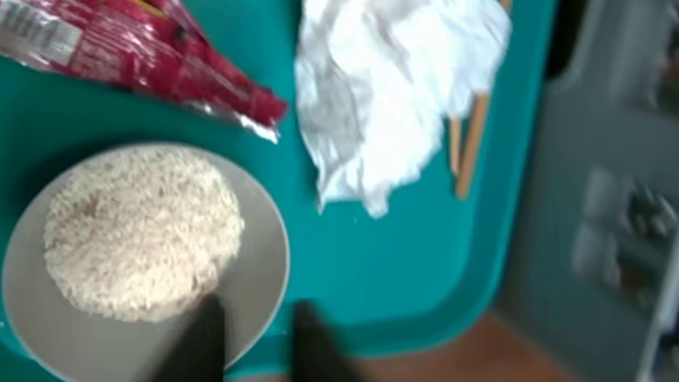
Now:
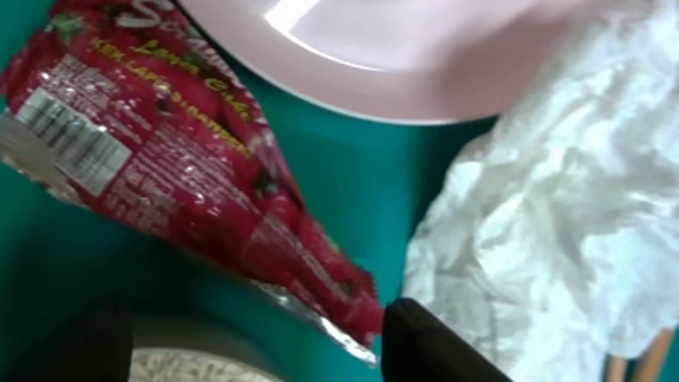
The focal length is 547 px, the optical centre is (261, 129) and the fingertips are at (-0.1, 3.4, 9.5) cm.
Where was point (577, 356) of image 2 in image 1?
[413, 115]
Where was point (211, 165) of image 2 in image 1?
[141, 29]
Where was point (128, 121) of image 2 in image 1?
[75, 9]
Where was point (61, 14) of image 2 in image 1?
out of view
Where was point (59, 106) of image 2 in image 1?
[23, 6]
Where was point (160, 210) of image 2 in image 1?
[112, 67]
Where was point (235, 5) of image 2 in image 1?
out of view
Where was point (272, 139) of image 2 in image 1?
[178, 2]
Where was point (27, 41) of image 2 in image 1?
out of view
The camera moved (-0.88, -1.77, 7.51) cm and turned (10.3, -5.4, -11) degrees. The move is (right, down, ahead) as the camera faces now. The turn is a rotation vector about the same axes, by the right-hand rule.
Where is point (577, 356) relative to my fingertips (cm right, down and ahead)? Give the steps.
In image 1: (413, 115)
Lens distortion: small
Without the rotation = (413, 115) rotated by (-10.3, 5.4, 11) degrees = (463, 251)
Shift in x = 463 - 577 = -114 px
Pixels from centre = 463 - 261 = 202 px
Depth = (focal length * move right - pixels from centre * move ahead) / shift = (547 * (-0.88) - 202 * 7.51) / (-114) = (-481.36 - 1517.02) / (-114) = -1998.38 / (-114) = 17.5 cm
Right of the camera ~ 10.3 cm
Down from the camera ~ 7.4 cm
Offset = (right, down, depth) - fingertips = (10.3, 7.4, 17.5) - (-0.1, 3.4, 9.5) = (10.4, 4.0, 8.0) cm
Would closing now pinch that exact spot? no
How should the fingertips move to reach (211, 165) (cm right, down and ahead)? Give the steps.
In image 1: (141, 29)
Lens distortion: small
Without the rotation = (141, 29) rotated by (-10.3, 5.4, 11) degrees = (207, 113)
Shift in y = 113 - 165 = -52 px
Pixels from centre = 113 - 129 = -16 px
Depth = (focal length * move down - pixels from centre * move ahead) / shift = (547 * (-1.77) - (-16) * 7.51) / (-52) = (-968.19 - (-120.16)) / (-52) = -848.03 / (-52) = 16.3 cm
Right of the camera = (x - centre x) * depth / focal length = (211 - 261) * 16.3 / 547 = -1.5 cm
Down from the camera = (y - centre y) * depth / focal length = (165 - 129) * 16.3 / 547 = 1.1 cm
Offset = (right, down, depth) - fingertips = (-1.5, 1.1, 16.3) - (-0.1, 3.4, 9.5) = (-1.4, -2.3, 6.8) cm
Would closing now pinch that exact spot? no
